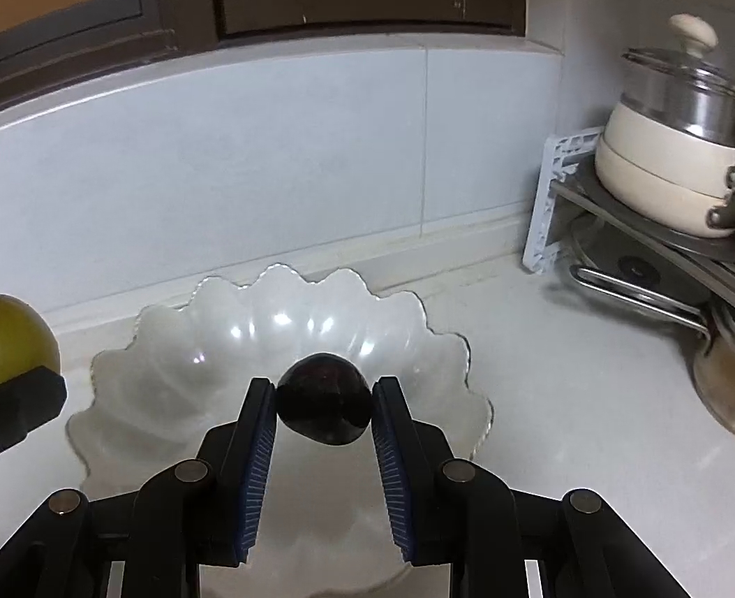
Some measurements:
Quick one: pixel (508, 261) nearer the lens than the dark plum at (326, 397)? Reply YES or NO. NO
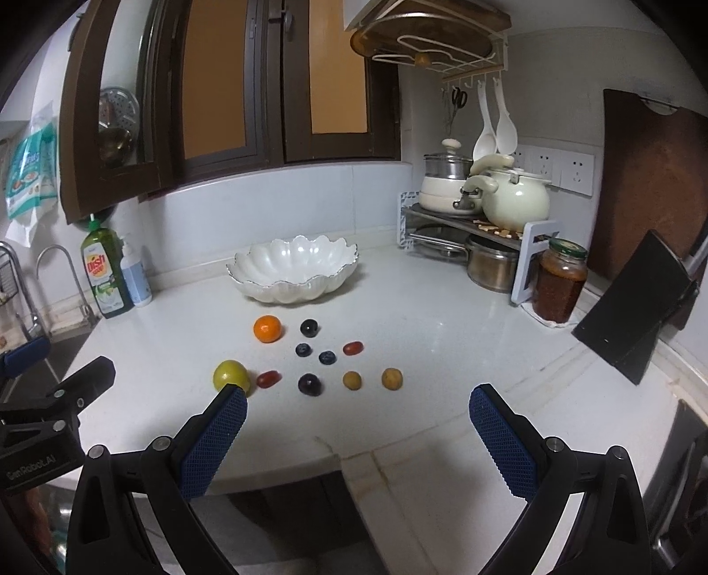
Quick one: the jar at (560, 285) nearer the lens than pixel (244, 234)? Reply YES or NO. YES
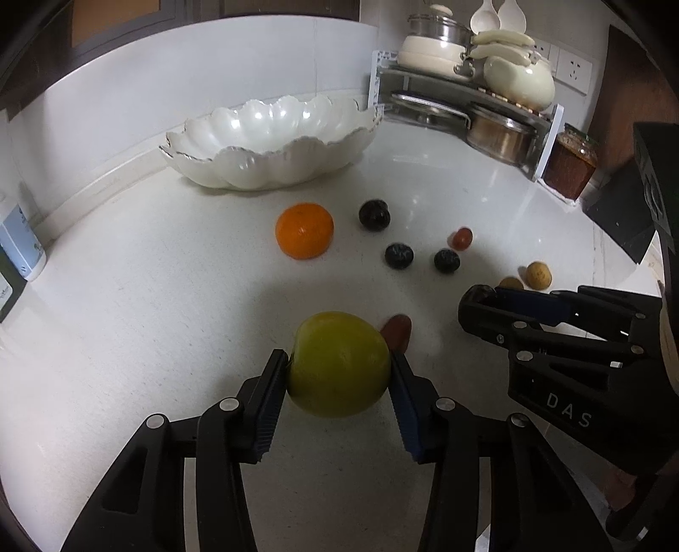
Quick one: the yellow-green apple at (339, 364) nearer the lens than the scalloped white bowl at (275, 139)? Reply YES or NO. YES
